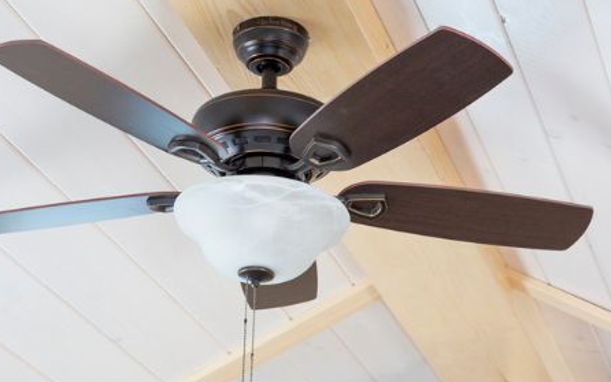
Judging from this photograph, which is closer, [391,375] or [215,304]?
[215,304]

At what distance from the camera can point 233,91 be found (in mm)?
2197

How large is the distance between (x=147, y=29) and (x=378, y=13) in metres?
0.50

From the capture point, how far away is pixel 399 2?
208 cm

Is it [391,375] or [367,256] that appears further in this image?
[391,375]

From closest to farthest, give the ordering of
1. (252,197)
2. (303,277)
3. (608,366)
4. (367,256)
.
(252,197), (303,277), (367,256), (608,366)

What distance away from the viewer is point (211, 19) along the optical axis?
6.89ft

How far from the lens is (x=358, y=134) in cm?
176

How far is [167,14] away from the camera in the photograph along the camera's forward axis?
2.30 meters

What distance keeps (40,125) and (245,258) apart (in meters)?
0.77

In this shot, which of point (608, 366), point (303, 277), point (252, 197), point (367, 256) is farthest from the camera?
point (608, 366)

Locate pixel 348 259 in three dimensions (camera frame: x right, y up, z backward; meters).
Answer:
(0.12, -0.19, -3.18)

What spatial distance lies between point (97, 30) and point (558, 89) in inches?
36.1

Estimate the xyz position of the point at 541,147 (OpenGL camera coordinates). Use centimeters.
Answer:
(47, 9, -229)

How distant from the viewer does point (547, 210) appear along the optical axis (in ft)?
6.24

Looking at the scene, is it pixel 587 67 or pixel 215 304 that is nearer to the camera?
pixel 587 67

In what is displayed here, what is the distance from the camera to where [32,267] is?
2798 millimetres

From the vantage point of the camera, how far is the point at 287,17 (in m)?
2.06

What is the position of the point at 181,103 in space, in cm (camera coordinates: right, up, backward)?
(-28, 20, -258)

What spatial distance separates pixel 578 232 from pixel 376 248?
0.89 metres

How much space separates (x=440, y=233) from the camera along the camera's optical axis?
2.04 meters

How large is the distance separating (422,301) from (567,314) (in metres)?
0.42

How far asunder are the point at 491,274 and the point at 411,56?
4.73ft
